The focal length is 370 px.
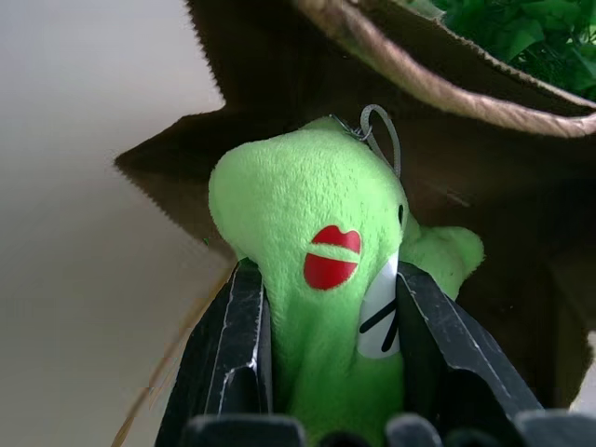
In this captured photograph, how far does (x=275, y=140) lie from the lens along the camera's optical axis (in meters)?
0.091

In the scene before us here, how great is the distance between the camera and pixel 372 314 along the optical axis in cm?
7.6

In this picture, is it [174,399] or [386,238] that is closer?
[174,399]

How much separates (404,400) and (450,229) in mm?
62

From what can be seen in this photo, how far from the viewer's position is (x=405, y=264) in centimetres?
8.3

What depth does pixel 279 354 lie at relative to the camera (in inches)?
2.96

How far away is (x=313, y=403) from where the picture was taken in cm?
7.4

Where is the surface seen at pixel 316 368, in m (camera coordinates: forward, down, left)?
(0.074, 0.029, -0.005)

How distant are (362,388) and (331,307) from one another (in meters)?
0.018

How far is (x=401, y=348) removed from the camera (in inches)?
3.00

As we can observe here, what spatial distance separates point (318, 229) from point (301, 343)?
2.4cm

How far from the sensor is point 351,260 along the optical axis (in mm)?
75

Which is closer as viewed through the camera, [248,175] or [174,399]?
[174,399]

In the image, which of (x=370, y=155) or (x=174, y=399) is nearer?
(x=174, y=399)

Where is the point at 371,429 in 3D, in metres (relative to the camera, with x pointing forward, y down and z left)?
(0.071, 0.040, -0.015)

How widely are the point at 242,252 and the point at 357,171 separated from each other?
32mm

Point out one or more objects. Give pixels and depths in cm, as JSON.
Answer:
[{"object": "green toy", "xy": [317, 234], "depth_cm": 7.6}]

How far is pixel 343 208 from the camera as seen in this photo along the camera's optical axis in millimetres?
77
